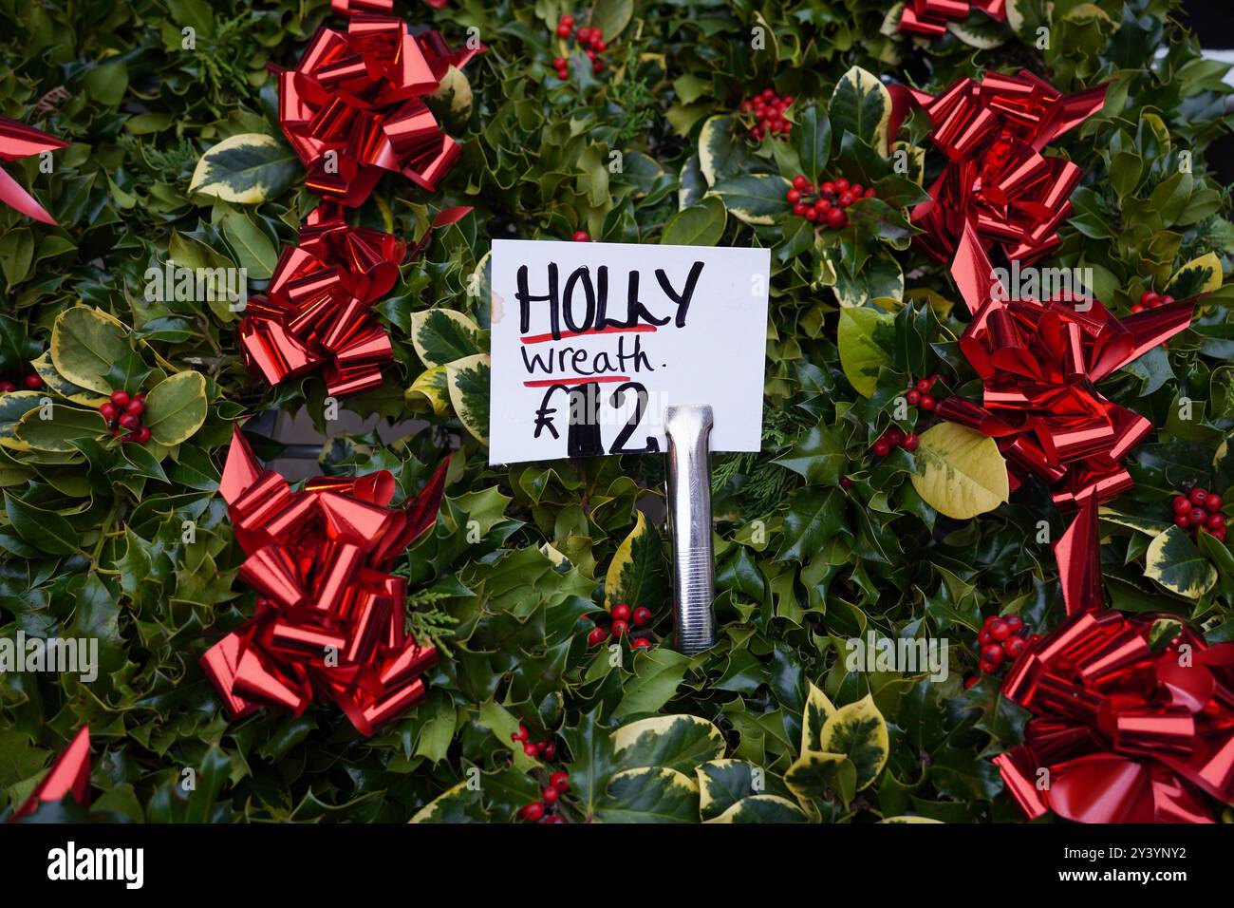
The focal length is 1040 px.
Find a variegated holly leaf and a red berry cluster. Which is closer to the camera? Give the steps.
Variegated holly leaf: at (246, 169), depth ≈ 60.7 cm
Red berry cluster: at (553, 780), depth ≈ 50.7 cm
Comparison: 50.7 < 60.7
Answer: red berry cluster
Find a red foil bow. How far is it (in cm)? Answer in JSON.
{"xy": [1056, 395], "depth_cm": 55.1}
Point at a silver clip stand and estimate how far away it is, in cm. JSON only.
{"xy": [691, 525], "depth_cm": 55.8}
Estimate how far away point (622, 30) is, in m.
0.664
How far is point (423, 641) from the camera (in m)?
0.509
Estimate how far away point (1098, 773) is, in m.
0.490
